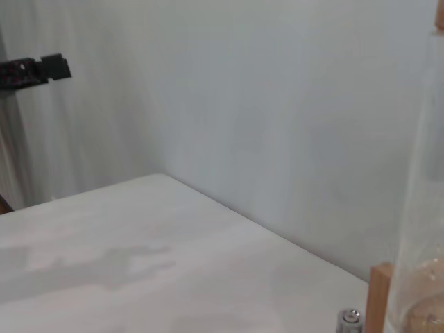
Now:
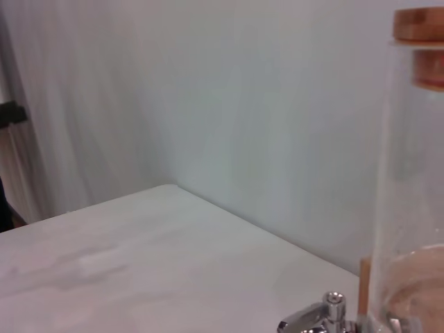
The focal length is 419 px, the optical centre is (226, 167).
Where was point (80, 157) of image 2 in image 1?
[67, 142]
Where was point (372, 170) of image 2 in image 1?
[378, 167]
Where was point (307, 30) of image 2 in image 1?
[315, 15]
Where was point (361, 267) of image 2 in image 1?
[372, 274]
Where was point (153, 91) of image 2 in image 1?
[146, 76]
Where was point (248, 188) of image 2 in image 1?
[243, 181]
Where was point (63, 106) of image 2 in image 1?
[50, 87]
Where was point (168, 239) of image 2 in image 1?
[158, 232]
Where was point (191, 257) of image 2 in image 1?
[182, 251]
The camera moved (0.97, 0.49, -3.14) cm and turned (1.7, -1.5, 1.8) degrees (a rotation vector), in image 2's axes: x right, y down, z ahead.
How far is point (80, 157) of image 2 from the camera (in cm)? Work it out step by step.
In image 1: (67, 142)
Lens distortion: small
Without the rotation = (67, 142) rotated by (-1.7, 1.5, -1.8) degrees = (79, 159)
Disparity in y = 159 - 157 = 2 px, too small to triangulate
Depth by eye ≈ 129.0 cm
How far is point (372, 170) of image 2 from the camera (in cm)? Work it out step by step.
In image 1: (378, 167)
Lens distortion: small
Without the rotation = (378, 167) rotated by (-1.7, 1.5, -1.8) degrees = (391, 174)
Disparity in x = 391 - 372 = 19 px
Pixels from centre = 391 - 226 = 165 px
Depth = (focal length · move right - pixels from centre · move ahead) / disparity = (419 · 0.97 - 165 · (-3.14)) / 19 = (406.43 - (-518.1)) / 19 = 924.53 / 19 = 48.7 cm
